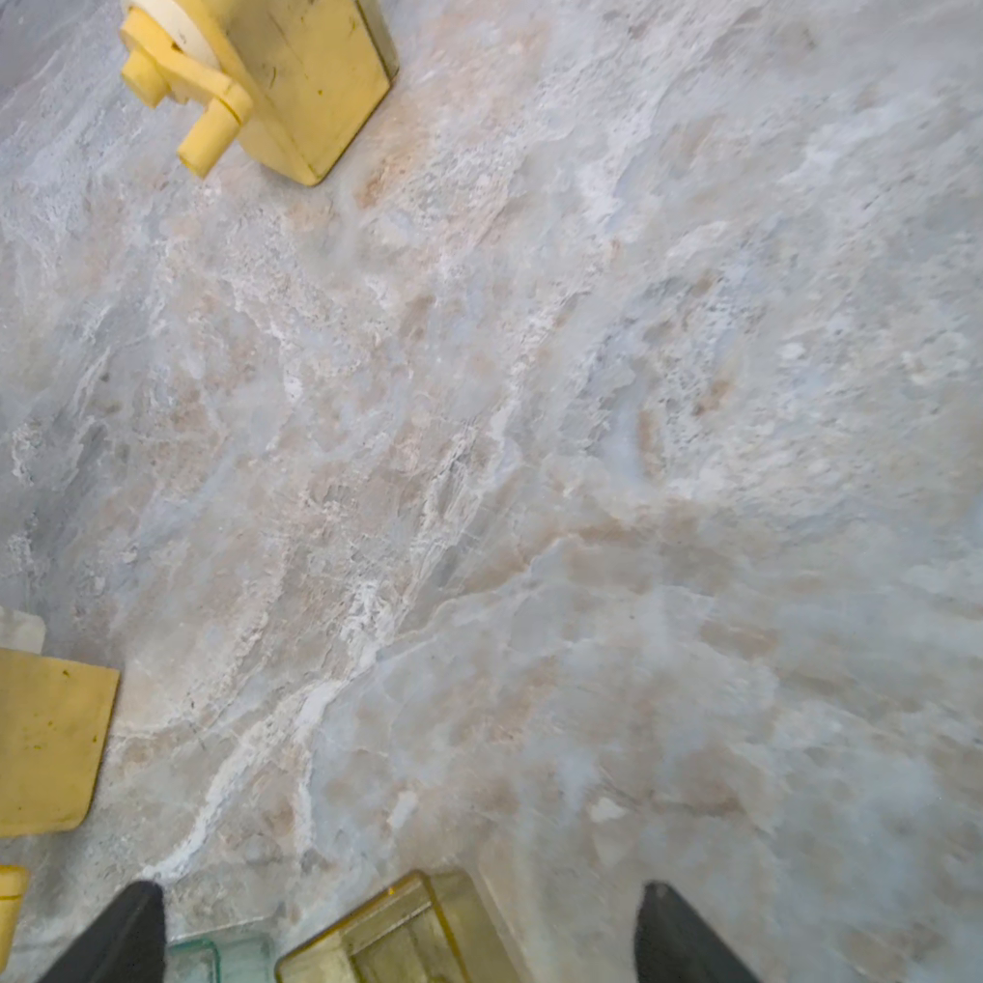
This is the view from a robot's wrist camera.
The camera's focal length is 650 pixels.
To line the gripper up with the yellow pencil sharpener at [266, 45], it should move 0.050 metres to the left and 0.131 metres up.
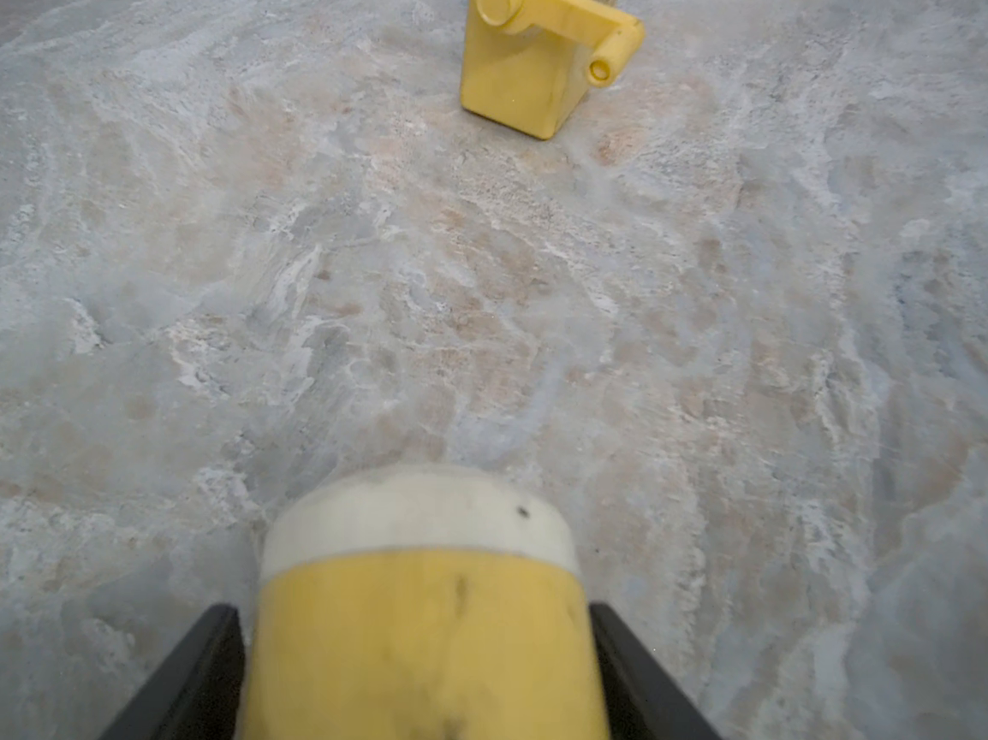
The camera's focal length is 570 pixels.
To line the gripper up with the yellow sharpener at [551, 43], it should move 0.054 metres to the right and 0.071 metres up.
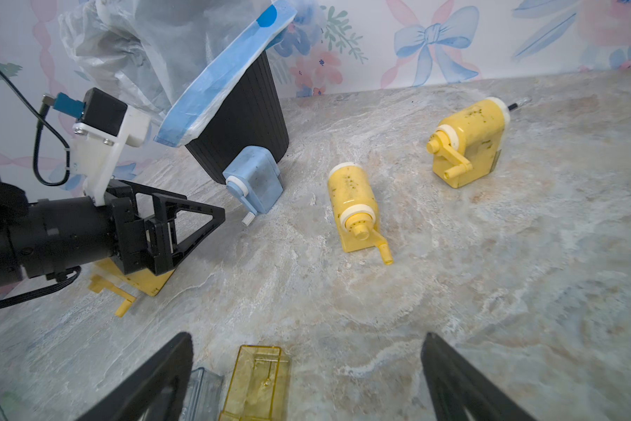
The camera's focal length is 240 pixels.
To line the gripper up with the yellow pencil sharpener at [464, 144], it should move 0.170 metres to the right and 0.033 metres up.
